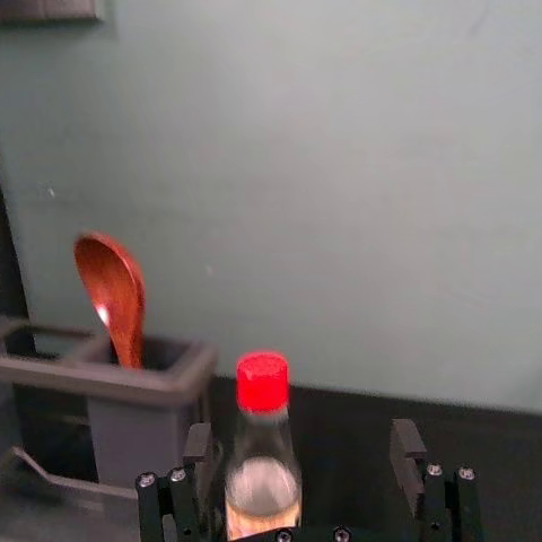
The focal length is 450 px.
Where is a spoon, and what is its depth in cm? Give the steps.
Position in the image: (112, 279)
Endpoints: (93, 232), (140, 346)
Size in the image = sqrt((140 - 93)**2 + (346 - 232)**2) = 123 px
Actual size ~ 7.8 cm
Depth = focal length * actual size / size in the image = 450 * 7.8 / 123 = 28.5 cm
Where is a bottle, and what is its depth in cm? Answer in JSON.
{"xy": [263, 482], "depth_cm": 25.3}
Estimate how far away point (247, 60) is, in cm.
72.6
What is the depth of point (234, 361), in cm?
89.7
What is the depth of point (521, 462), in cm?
41.2
